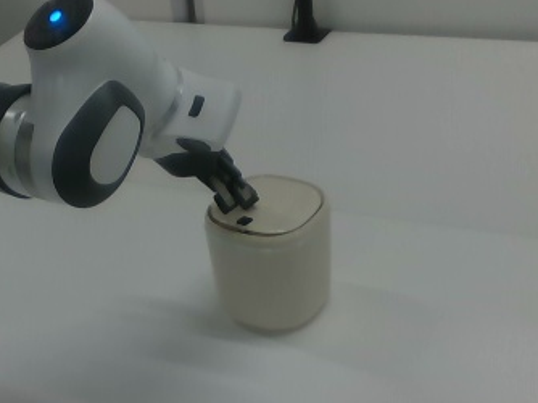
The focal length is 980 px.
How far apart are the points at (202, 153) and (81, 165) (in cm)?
18.0
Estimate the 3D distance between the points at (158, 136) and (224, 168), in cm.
13.3
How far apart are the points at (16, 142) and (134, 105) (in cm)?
10.7
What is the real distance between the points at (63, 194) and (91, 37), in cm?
13.2
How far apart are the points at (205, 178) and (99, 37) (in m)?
0.221
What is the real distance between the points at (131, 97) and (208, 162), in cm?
14.8
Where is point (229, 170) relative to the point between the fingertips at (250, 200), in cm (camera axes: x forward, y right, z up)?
-7.8, -2.9, 2.9
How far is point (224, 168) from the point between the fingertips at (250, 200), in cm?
9.3
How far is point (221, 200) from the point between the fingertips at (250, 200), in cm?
9.7
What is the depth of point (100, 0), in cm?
83.2
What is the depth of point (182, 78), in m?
0.914
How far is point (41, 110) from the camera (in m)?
0.822
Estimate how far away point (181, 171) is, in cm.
97.3
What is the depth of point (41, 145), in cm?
81.8
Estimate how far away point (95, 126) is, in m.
0.817
